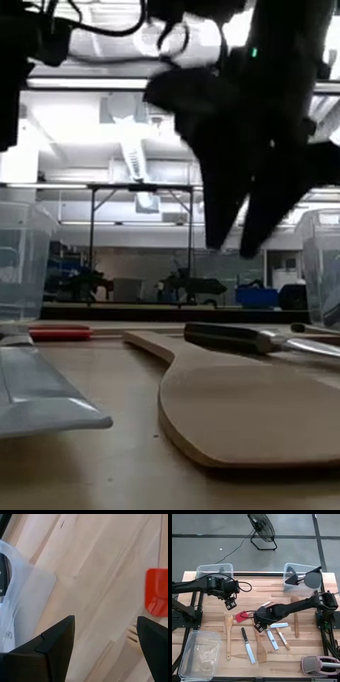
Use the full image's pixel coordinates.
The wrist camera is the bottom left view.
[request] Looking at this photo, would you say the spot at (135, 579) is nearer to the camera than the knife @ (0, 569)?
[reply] Yes
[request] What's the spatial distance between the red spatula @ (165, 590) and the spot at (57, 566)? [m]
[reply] 0.211m
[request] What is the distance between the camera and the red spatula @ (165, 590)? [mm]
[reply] 258mm
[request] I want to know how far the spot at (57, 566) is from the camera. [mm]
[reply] 309mm
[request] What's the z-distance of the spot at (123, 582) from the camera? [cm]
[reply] 28.2cm
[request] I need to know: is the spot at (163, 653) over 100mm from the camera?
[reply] No
